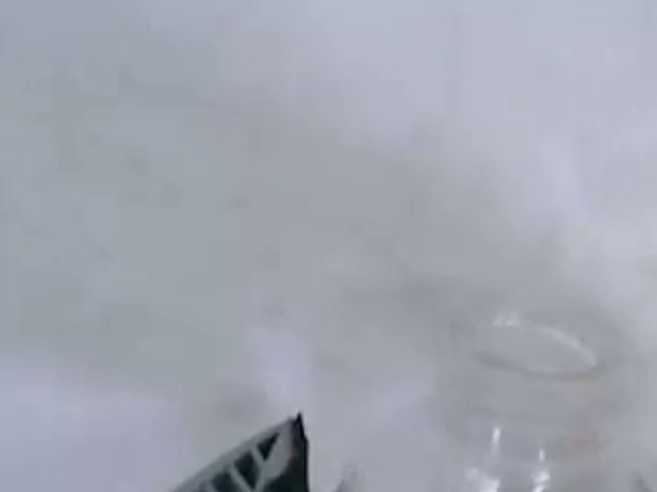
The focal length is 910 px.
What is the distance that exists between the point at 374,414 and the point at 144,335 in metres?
0.033

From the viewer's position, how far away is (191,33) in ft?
0.340

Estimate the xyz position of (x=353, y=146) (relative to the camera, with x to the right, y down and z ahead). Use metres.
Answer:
(0.003, -0.012, 0.109)

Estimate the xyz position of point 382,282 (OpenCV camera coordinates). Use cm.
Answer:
(0.7, 0.5, 11.8)

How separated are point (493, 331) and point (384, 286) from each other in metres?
0.016

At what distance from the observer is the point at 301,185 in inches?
4.40

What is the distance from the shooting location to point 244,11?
10.2cm

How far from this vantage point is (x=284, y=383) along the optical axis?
125mm

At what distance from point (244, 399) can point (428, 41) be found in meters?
0.055

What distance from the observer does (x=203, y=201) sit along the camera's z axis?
0.371 feet

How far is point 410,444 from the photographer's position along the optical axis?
127mm

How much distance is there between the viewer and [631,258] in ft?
0.376

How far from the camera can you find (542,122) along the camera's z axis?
0.351 feet

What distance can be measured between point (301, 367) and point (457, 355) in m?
0.021

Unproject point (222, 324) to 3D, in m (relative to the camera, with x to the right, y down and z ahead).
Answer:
(-0.014, 0.010, 0.121)

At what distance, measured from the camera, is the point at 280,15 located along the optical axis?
10.2 cm

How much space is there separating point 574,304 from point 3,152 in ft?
0.240

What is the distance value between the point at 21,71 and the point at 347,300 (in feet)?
0.154
